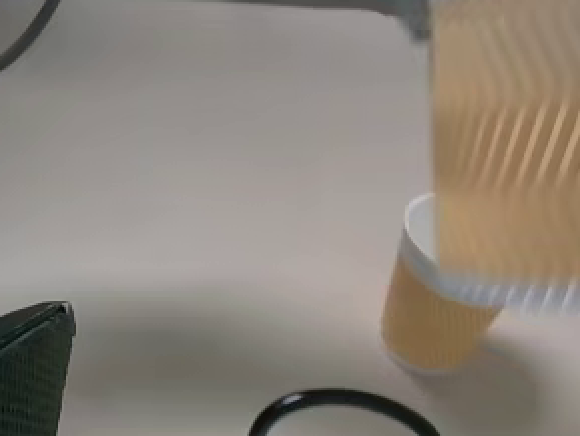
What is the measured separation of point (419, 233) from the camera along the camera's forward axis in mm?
405

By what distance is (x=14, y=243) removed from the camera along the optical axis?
46.0 cm

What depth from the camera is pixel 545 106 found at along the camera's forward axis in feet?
0.604

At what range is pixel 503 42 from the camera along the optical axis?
0.185 m

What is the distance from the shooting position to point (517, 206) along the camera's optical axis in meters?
0.192

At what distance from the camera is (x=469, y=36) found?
190 millimetres

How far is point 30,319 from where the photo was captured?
88 mm

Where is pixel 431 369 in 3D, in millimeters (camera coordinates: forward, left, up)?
(439, -79, -85)

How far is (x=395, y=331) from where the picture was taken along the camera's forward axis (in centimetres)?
43.8

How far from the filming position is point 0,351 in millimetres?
78

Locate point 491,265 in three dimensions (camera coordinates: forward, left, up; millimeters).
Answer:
(198, -50, -12)
